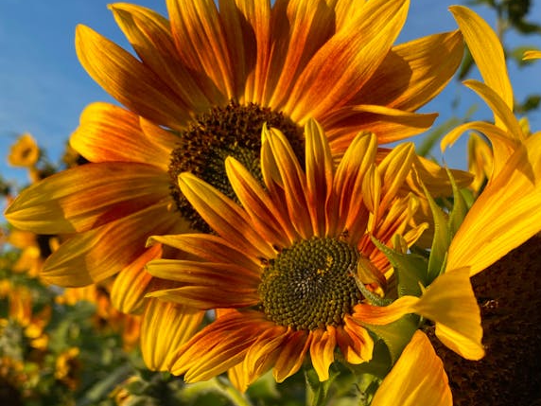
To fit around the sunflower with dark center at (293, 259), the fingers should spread 11 centimeters.
